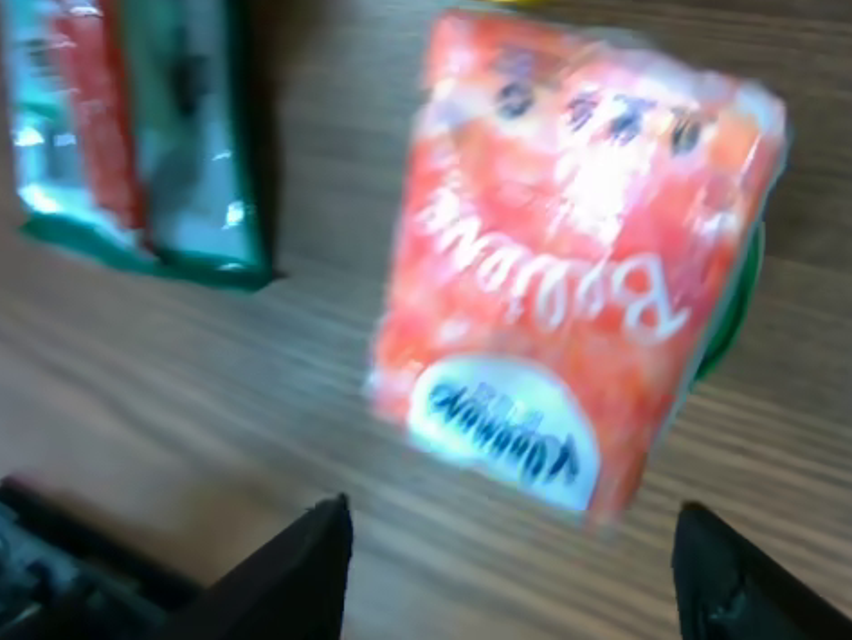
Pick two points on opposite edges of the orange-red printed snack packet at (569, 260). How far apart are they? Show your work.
Real span ≈ 7.3 cm
Edge pixels: (516, 485), (620, 44)
Span in the image = √((620 - 516)² + (485 - 44)²) = 453 px
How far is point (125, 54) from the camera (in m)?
0.198
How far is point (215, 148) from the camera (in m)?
0.233
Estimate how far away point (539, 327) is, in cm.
9.1
